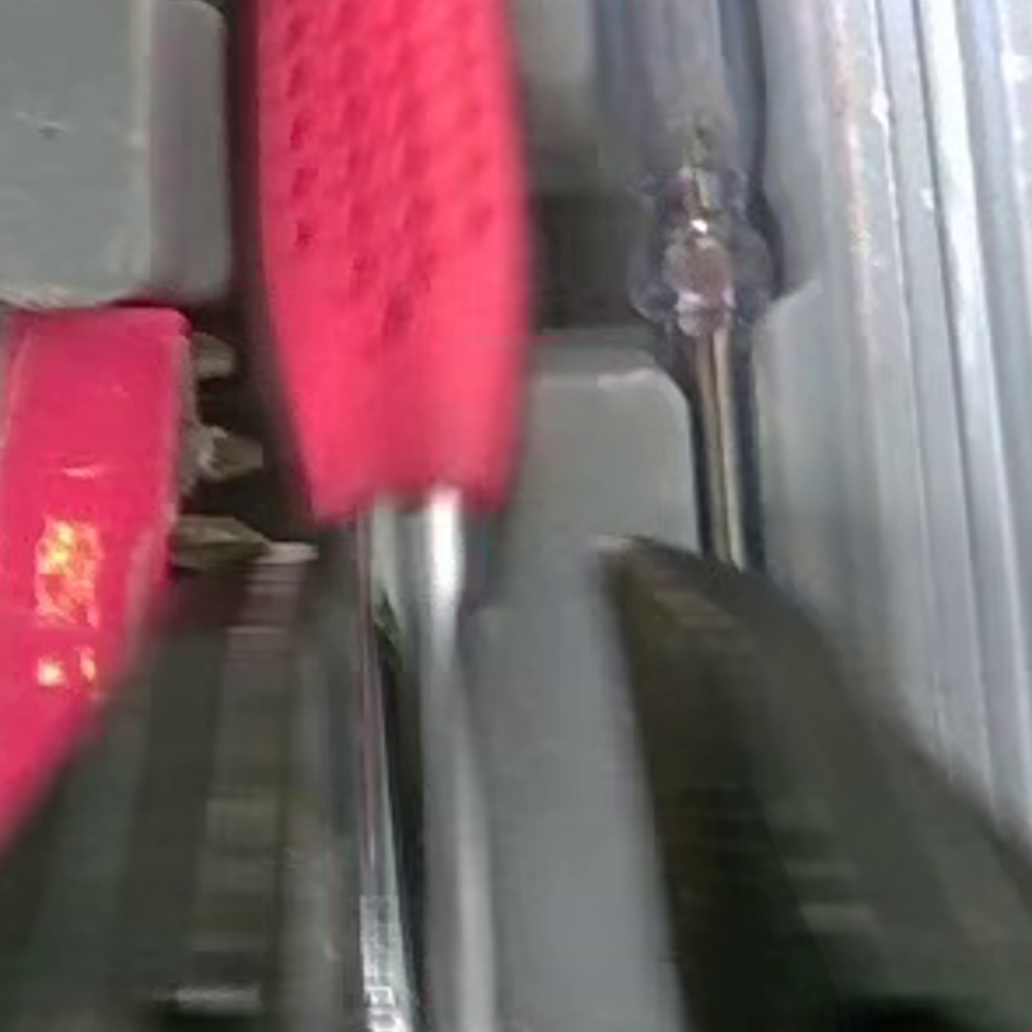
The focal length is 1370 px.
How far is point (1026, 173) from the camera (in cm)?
11.5
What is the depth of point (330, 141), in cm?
10.8
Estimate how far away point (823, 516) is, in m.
0.113
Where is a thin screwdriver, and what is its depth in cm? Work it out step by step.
Pixel: (687, 57)
Endpoints: (634, 117), (760, 109)
Size in the image = sqrt((760 - 634)**2 + (117 - 109)**2) = 126 px
True size ~ 1.1 cm
Depth = focal length * true size / size in the image = 1370 * 1.1 / 126 = 12.0 cm
